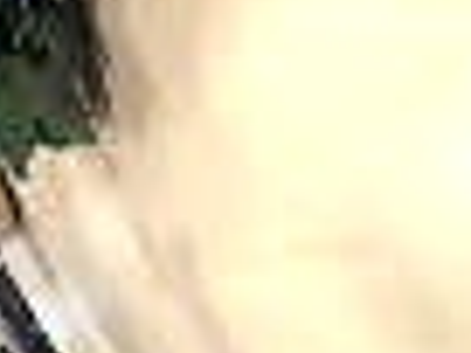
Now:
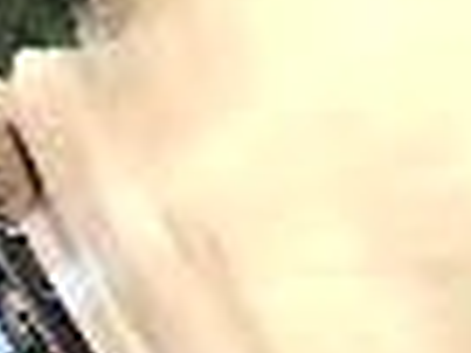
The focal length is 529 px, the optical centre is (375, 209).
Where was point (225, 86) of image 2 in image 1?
[191, 120]
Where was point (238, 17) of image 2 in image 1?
[201, 62]
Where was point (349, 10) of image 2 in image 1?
[287, 57]
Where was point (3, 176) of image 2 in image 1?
out of view
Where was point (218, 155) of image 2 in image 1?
[187, 181]
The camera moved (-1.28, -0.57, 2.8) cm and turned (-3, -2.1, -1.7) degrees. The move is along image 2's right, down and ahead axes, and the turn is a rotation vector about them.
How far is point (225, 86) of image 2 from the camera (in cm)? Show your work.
Match in image 1: (191, 120)
Lens distortion: too large to triangulate
Estimated depth ~ 17.1 cm
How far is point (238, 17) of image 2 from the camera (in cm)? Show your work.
Match in image 1: (201, 62)
Lens distortion: too large to triangulate
Estimated depth ~ 14.9 cm
